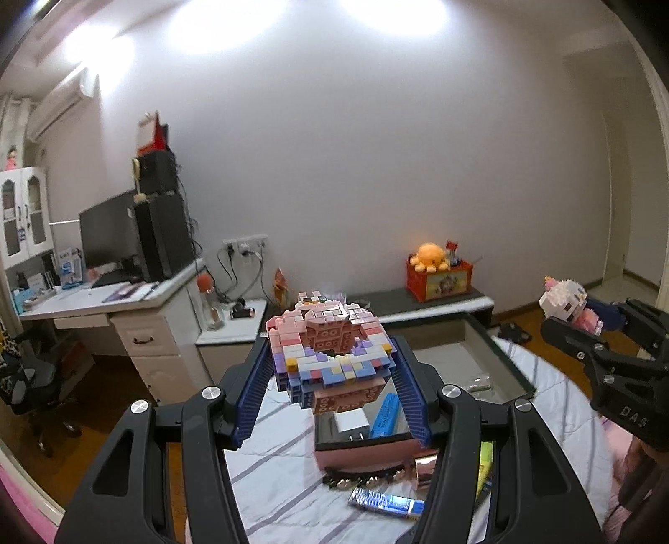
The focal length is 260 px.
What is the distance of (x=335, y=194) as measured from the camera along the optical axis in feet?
4.154

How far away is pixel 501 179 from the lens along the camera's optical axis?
1297mm

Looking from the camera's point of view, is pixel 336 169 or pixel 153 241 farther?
pixel 336 169

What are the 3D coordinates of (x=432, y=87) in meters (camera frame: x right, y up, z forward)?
(0.599, 1.072, 1.095)

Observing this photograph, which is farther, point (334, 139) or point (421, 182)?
point (421, 182)

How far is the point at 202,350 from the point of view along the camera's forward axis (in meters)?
1.048

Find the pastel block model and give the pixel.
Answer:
(330, 356)

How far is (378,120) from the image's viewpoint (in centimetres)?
115.3

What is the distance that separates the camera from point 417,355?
16.47 inches

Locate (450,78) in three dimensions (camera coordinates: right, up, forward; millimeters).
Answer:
(735, 1180, 1072)

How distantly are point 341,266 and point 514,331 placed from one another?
4.260ft

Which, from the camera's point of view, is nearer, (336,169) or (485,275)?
(336,169)

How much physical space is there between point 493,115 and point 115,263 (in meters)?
2.446

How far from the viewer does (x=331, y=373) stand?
9.1 cm

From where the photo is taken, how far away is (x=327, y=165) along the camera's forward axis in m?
1.214

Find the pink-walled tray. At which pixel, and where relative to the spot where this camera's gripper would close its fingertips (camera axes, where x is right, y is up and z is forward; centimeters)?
(364, 454), offset (3.9, -15.8, 9.7)

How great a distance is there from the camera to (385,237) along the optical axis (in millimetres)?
1360

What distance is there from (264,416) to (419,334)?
0.972 ft

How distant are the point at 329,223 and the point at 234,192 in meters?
0.518
